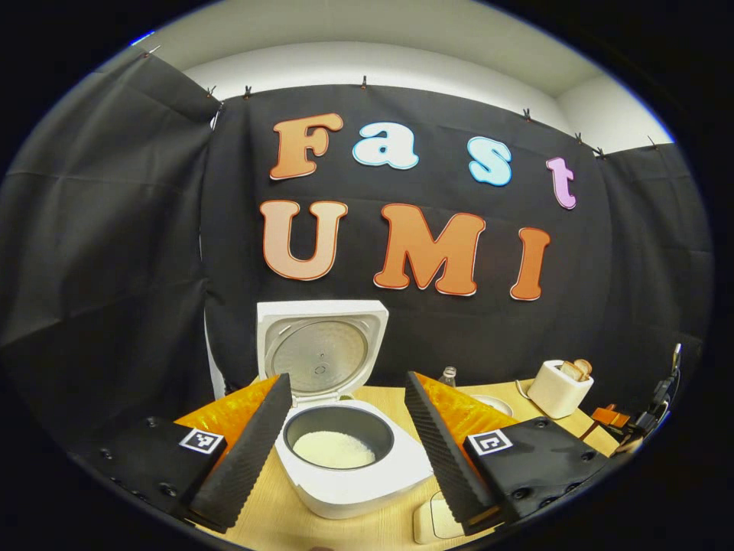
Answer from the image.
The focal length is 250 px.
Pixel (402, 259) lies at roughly 78.8 cm from the camera.
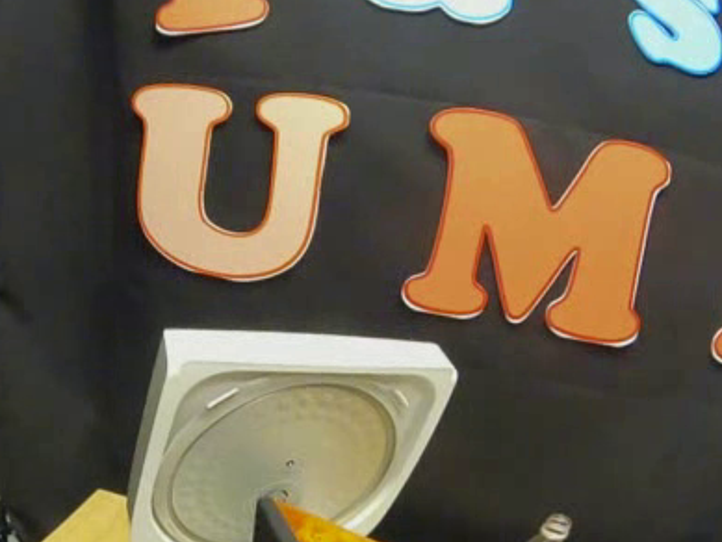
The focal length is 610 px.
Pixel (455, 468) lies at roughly 84.7 cm from the camera.
